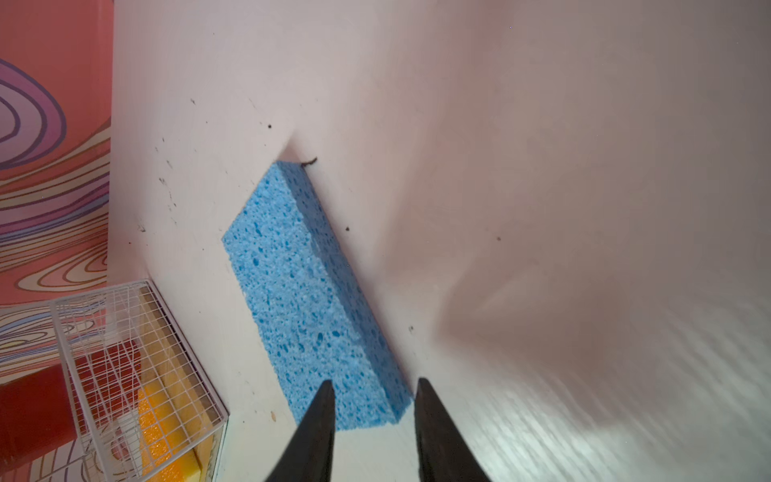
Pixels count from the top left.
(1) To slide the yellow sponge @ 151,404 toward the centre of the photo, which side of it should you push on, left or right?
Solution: Left
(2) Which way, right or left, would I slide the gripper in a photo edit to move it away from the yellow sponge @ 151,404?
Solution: Right
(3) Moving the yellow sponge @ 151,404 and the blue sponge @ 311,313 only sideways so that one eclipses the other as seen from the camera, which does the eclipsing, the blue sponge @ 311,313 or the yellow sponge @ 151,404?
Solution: The blue sponge
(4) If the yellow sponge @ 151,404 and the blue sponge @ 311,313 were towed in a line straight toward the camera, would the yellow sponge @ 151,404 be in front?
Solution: No
